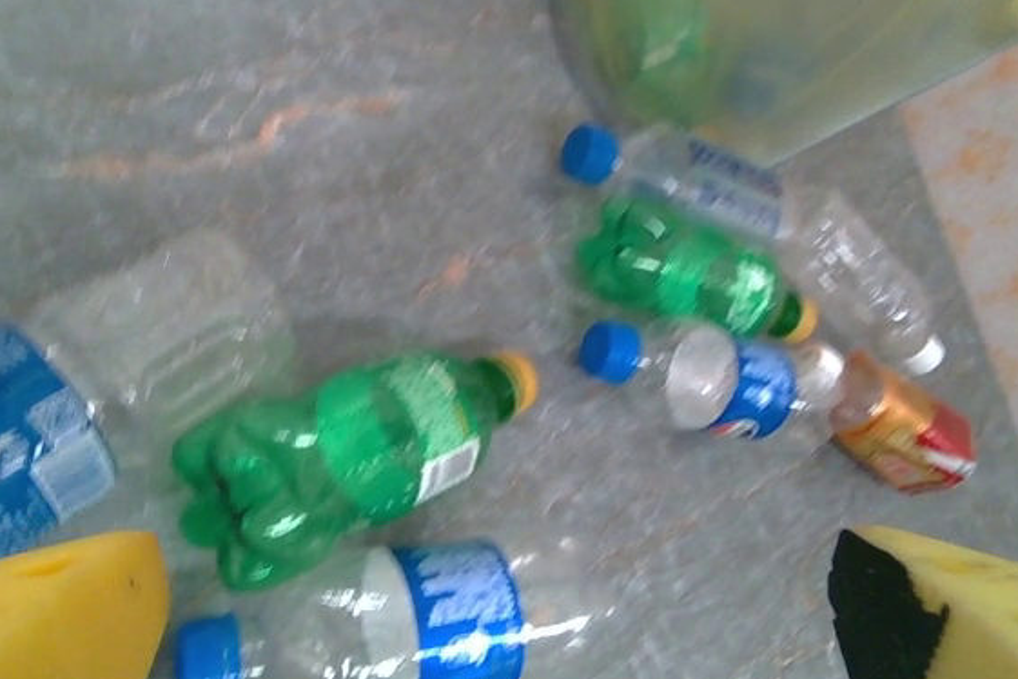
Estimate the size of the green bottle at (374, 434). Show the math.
Actual span ≈ 16.2 cm
Opposite edges: (182, 531), (526, 359)
Span in pixels = √((526 − 182)² + (531 − 359)²) = 385 px
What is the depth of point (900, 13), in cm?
34.5
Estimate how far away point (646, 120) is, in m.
0.454
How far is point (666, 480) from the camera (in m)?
0.391
